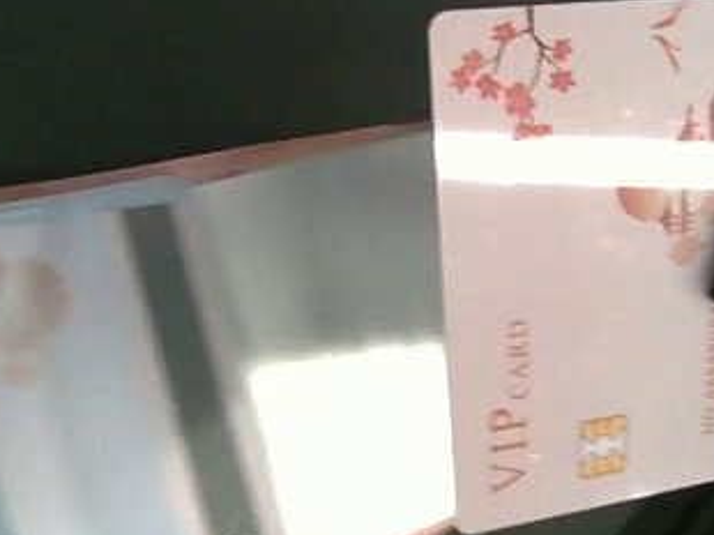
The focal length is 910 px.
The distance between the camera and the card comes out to 13.9 centimetres.
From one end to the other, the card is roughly 8.4 centimetres.
